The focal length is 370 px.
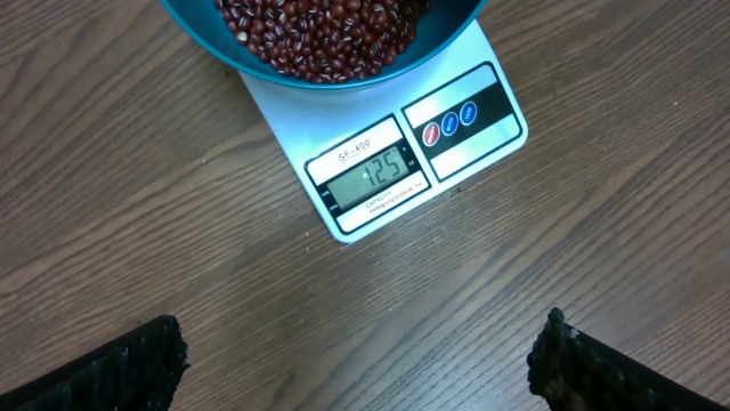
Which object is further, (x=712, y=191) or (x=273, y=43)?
(x=712, y=191)

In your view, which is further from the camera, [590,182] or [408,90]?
[590,182]

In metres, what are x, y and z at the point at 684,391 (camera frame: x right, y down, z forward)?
(0.053, 0.031, 0.061)

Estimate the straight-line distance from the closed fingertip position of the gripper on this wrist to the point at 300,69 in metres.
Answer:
0.16

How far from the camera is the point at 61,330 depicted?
0.827ft

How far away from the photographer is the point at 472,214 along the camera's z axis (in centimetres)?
26.5

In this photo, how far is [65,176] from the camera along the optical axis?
251 mm

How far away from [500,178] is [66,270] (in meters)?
0.31

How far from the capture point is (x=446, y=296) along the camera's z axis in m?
0.27

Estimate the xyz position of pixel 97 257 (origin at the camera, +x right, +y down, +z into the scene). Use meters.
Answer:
(-0.185, 0.035, 0.253)

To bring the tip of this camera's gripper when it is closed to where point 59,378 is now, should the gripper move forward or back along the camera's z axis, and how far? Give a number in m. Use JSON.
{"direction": "back", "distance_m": 0.033}

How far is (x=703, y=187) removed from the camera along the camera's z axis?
0.27 metres

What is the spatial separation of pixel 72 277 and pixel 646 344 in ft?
1.36

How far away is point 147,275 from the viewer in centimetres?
25.4

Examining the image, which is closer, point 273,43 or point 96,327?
point 273,43

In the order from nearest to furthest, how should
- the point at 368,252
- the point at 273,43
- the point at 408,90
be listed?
the point at 273,43 → the point at 408,90 → the point at 368,252

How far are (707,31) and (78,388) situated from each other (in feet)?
1.31

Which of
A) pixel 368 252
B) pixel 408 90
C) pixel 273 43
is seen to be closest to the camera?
pixel 273 43

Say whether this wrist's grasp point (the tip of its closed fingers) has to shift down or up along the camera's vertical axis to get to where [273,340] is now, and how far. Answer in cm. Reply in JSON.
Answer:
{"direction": "down", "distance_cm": 6.0}

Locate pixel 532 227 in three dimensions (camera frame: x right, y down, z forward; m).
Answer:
(0.120, 0.015, 0.267)

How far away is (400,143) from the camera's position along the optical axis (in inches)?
9.55

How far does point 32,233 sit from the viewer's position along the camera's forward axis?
25.0 cm

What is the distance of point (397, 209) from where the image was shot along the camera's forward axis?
248 mm

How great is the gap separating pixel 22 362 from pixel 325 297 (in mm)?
211

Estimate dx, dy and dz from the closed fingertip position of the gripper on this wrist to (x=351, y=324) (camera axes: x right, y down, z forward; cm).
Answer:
(-1.0, 5.0, 16.7)

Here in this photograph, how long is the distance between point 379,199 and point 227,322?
0.14 m

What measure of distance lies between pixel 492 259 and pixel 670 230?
137mm
